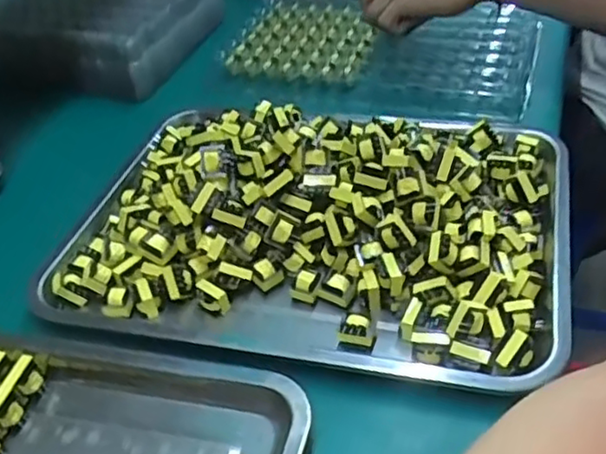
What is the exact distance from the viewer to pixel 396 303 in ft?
1.48

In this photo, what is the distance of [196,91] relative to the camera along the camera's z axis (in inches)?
29.00

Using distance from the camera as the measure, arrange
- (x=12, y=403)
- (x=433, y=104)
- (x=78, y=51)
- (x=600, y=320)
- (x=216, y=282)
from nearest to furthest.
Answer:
(x=12, y=403) → (x=216, y=282) → (x=433, y=104) → (x=78, y=51) → (x=600, y=320)

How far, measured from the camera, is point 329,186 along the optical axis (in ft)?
1.61

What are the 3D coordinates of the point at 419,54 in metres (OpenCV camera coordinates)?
(0.133, -0.197, 0.737)

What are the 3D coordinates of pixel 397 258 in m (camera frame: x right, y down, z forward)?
(0.067, 0.023, 0.454)

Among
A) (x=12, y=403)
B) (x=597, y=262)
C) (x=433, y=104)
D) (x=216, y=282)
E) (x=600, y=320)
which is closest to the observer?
(x=12, y=403)

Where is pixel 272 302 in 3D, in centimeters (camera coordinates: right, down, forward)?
(-2.3, 5.7, 48.6)

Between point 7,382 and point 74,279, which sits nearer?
point 7,382

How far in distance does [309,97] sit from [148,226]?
0.899 ft

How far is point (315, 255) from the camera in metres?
0.50

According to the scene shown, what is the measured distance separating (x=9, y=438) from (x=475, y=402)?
0.30 meters

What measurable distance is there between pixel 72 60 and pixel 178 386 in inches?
18.24

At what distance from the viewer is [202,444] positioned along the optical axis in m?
0.40

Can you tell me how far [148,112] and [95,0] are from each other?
0.16 metres

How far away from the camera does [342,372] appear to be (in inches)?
15.99

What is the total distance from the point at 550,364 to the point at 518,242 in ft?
0.35

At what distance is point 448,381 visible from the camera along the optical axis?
0.39 m

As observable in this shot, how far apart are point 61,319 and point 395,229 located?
0.819 feet

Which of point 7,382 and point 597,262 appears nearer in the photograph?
point 7,382

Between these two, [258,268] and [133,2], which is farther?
[133,2]

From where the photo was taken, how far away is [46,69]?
2.498 feet

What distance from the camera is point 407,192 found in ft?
1.54
